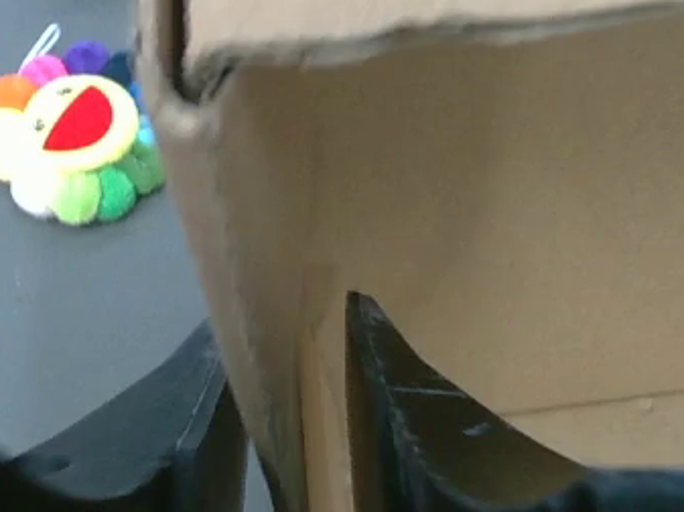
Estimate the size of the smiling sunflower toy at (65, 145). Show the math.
Real size ≈ 5.4 cm
Edges: (13, 198), (125, 86)
Size in pixels = √((125 - 13)² + (198 - 86)²) = 158 px
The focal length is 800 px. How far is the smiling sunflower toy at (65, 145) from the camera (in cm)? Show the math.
Depth = focal length × real size / size in pixels = 800 × 5.4 / 158 = 27.3 cm
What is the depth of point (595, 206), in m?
0.154
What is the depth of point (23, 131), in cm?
26.8
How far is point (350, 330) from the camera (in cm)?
12.7
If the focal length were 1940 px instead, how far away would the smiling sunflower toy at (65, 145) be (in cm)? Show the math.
Depth = focal length × real size / size in pixels = 1940 × 5.4 / 158 = 66.3 cm
